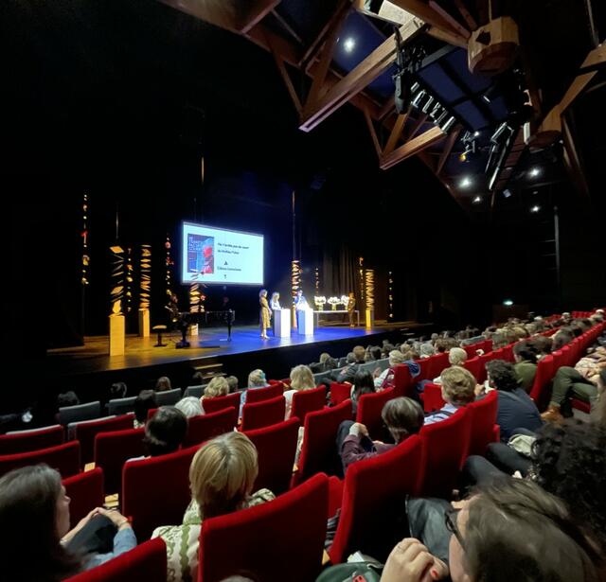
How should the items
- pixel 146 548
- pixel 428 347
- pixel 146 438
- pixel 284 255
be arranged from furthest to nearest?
1. pixel 284 255
2. pixel 428 347
3. pixel 146 438
4. pixel 146 548

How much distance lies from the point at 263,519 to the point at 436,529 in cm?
55

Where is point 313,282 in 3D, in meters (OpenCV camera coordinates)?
(0.47, -0.37, 14.60)

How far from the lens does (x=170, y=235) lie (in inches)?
415

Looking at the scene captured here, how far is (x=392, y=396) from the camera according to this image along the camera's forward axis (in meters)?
2.91

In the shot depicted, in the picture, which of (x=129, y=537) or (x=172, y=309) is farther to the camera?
(x=172, y=309)

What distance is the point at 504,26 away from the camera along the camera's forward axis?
3.42m

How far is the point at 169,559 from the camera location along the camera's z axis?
101 cm

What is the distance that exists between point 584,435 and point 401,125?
28.8ft

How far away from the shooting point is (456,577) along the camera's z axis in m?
0.63

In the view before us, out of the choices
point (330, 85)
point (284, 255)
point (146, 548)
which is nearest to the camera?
point (146, 548)

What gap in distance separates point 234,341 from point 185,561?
24.7 ft

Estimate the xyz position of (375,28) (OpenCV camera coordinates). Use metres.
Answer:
(1.31, -4.75, 6.12)

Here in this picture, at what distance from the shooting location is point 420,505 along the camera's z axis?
3.75 feet

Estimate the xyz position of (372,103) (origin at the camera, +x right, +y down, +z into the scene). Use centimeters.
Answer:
(182, -491, 885)

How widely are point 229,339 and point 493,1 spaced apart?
7.58m

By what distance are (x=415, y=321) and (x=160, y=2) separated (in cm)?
1480

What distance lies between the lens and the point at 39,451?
5.89ft

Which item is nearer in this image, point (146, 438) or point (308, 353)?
point (146, 438)

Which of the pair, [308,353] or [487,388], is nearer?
[487,388]

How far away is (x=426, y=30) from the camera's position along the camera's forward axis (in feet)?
14.5

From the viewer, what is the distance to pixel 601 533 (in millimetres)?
781

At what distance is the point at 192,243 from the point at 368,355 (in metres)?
5.66
